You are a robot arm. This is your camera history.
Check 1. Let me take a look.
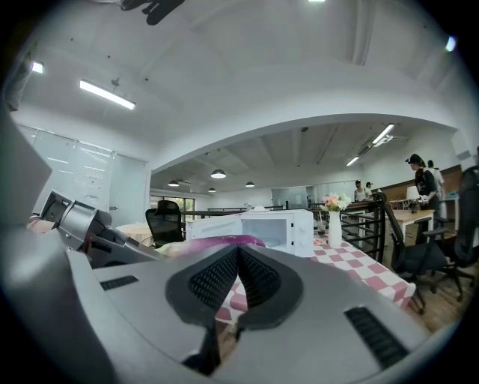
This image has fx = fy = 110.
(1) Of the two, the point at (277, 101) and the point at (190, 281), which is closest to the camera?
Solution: the point at (190, 281)
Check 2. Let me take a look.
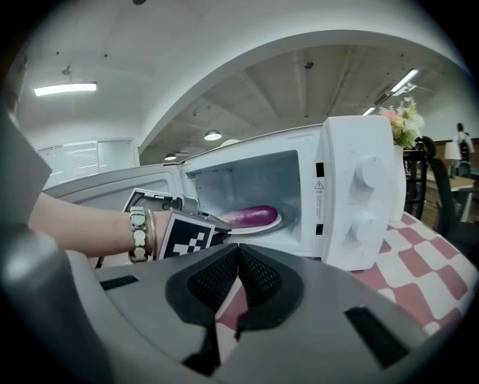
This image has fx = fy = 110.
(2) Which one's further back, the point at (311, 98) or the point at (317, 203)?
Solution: the point at (311, 98)
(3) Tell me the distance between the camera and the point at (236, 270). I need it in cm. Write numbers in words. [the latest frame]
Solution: ten centimetres
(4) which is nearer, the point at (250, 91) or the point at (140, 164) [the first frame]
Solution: the point at (250, 91)
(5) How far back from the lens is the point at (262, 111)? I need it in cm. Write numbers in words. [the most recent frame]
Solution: three hundred fifty-eight centimetres
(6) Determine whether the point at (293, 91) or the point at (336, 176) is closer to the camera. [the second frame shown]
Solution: the point at (336, 176)
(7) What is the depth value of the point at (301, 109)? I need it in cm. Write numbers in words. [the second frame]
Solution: three hundred thirty-six centimetres
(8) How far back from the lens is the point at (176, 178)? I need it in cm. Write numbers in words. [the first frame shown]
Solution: five hundred ten centimetres
